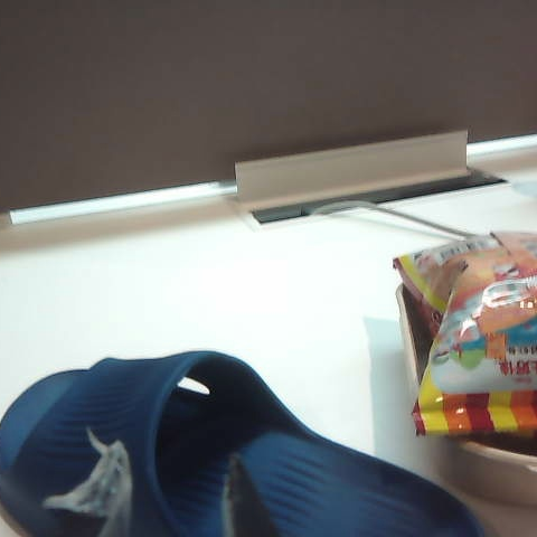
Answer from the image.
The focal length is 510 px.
fingertip distance (the blue slipper) - 0.157 m.
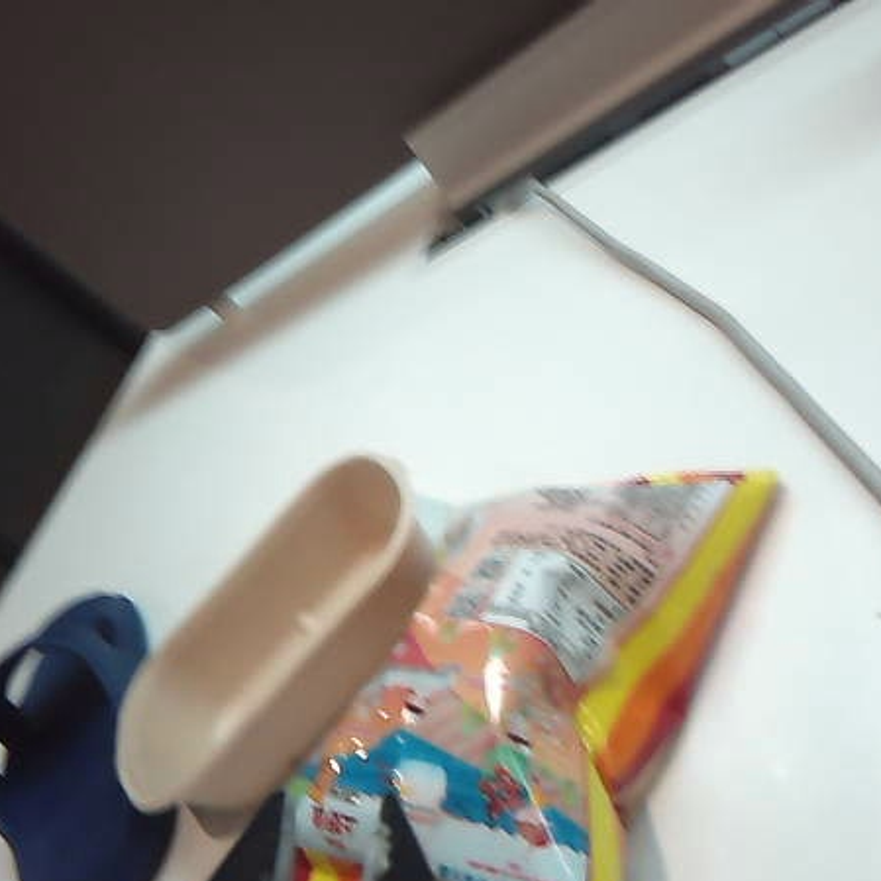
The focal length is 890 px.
fingertip distance (the blue slipper) - 0.405 m.
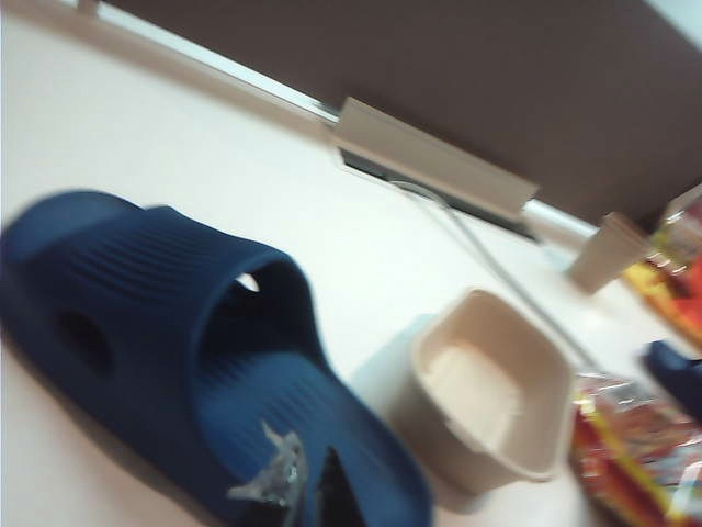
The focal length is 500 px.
fingertip distance (the blue slipper @ column 151, row 340) - 0.132 m.
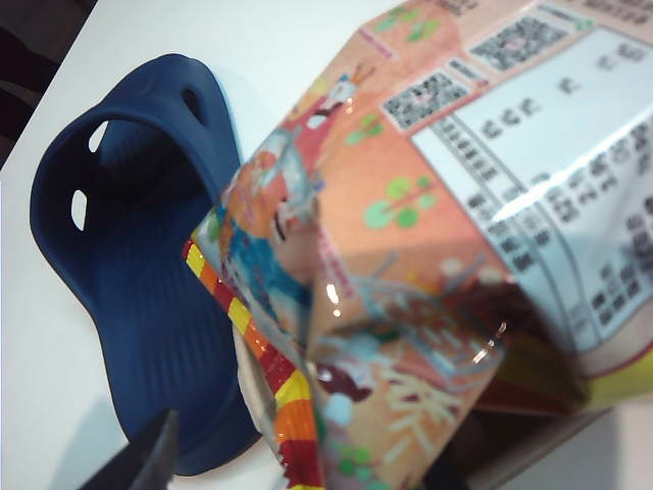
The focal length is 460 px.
fingertip distance (the blue slipper @ column 164, row 160) - 0.228 m.
